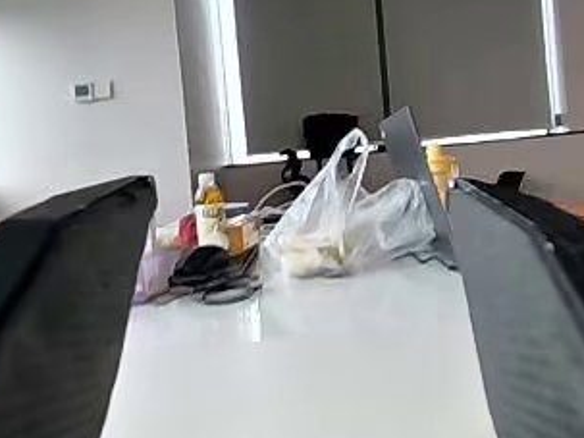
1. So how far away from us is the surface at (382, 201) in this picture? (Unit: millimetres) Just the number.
927
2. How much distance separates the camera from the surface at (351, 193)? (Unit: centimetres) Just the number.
88.4
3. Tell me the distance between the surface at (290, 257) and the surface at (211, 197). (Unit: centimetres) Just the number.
29.9
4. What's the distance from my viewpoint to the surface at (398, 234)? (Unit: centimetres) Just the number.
92.9
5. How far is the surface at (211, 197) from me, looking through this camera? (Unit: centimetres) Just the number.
116.3
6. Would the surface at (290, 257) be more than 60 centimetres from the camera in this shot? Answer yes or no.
Yes
